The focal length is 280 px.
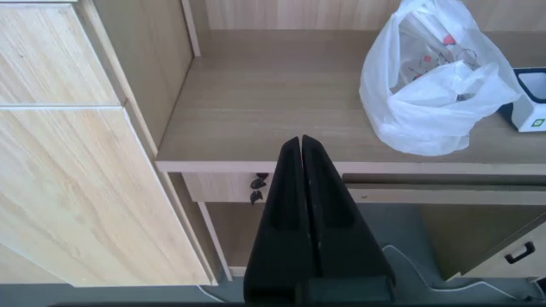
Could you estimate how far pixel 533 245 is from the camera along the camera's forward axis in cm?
73.1

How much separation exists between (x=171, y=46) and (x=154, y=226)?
1.211 feet

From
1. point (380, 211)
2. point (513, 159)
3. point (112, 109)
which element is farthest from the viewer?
point (380, 211)

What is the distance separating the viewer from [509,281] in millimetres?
1030

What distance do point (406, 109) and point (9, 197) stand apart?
699mm

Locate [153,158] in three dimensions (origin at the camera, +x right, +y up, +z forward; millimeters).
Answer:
(-199, -8, 468)

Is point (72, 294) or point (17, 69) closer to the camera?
point (17, 69)

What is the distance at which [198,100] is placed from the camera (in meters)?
0.557

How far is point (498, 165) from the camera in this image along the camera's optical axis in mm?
480

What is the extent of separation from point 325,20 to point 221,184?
482mm

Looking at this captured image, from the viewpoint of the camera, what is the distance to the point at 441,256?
0.991 meters

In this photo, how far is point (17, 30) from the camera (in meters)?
0.307

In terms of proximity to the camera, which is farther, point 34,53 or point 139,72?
point 139,72

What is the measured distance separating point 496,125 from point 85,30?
0.674m

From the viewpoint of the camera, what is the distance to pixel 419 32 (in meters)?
0.588

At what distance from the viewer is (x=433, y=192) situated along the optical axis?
55.6cm

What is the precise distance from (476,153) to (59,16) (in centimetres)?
62.6

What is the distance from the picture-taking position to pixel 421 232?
3.562ft

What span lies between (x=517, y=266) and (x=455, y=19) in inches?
30.45

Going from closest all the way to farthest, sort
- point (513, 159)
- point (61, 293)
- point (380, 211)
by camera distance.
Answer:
1. point (513, 159)
2. point (61, 293)
3. point (380, 211)

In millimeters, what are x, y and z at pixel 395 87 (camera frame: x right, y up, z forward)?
(196, 106, 457)

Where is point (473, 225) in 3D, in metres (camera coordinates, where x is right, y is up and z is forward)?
(0.603, -0.217, 0.852)

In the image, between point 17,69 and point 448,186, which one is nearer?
point 17,69
